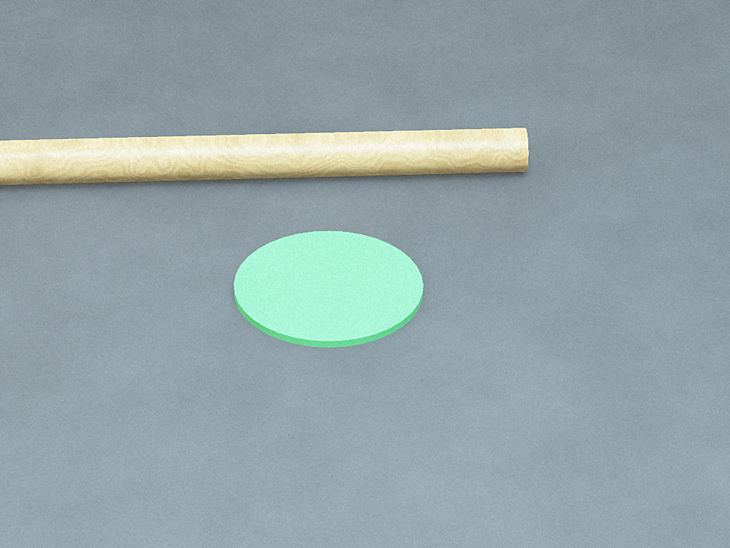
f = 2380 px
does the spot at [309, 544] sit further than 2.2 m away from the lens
No.

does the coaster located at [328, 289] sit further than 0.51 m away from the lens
Yes.

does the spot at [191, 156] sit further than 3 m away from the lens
No.

